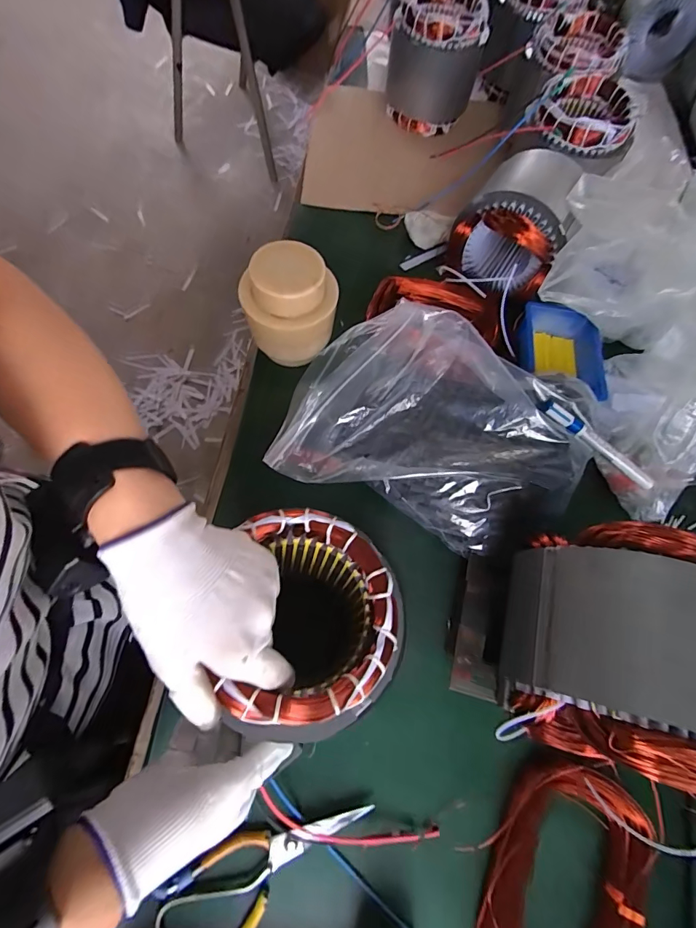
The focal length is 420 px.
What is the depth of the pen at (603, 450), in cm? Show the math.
Edge pixels: (542, 401), (653, 485)
Real size across the view ≈ 14.8 cm
Apparent size = √((653 - 542)² + (485 - 401)²) = 139 px
Depth = focal length × real size / apparent size = 420 × 14.8 / 139 = 44.7 cm
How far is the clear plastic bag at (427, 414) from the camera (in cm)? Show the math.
Edge pixels: (308, 366), (575, 487)
Real size across the view ≈ 31.2 cm
Apparent size = √((575 - 308)² + (487 - 366)²) = 293 px
Depth = focal length × real size / apparent size = 420 × 31.2 / 293 = 44.7 cm
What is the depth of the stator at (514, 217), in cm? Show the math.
Edge pixels: (558, 152), (480, 289)
Real size across the view ≈ 21.0 cm
Apparent size = √((558 - 480)² + (289 - 152)²) = 158 px
Depth = focal length × real size / apparent size = 420 × 21.0 / 158 = 55.8 cm
